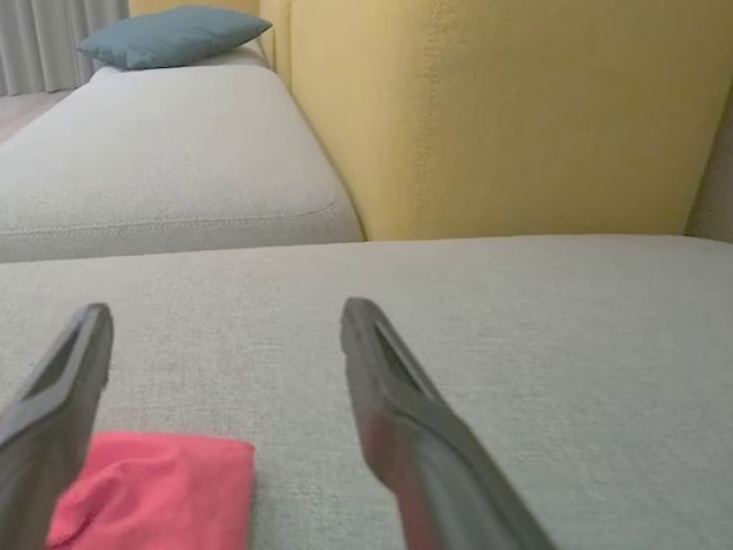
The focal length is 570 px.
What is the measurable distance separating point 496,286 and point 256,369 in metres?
0.180

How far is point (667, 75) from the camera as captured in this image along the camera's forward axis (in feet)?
1.879

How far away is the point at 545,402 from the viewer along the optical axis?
0.965ft

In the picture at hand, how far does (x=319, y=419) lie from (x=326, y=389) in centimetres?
2.1

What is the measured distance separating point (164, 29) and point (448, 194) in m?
1.357

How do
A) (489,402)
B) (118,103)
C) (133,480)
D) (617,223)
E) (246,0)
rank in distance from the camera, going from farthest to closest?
(246,0)
(118,103)
(617,223)
(489,402)
(133,480)

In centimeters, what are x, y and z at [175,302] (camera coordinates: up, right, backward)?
(-1.8, -12.1, -34.9)

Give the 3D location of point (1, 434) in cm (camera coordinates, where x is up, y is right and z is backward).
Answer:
(-2.2, -4.9, -6.8)

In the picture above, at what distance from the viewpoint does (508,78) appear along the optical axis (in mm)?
545

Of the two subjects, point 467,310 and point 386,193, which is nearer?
point 467,310

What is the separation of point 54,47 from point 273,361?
3799mm

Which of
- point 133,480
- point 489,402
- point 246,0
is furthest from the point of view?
point 246,0

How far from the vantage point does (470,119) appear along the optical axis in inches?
22.00

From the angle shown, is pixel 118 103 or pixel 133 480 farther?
pixel 118 103

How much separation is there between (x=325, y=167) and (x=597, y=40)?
340mm

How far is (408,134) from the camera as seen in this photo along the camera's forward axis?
0.583 metres

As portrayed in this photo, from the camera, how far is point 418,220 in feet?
2.012

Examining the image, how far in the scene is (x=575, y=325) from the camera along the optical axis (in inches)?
14.22

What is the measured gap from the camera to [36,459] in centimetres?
6.7

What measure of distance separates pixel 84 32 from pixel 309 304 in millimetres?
3680

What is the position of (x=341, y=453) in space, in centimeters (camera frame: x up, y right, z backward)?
(-7.6, -1.1, -24.7)

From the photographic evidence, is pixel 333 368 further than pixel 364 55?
No

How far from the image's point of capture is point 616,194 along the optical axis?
24.45 inches
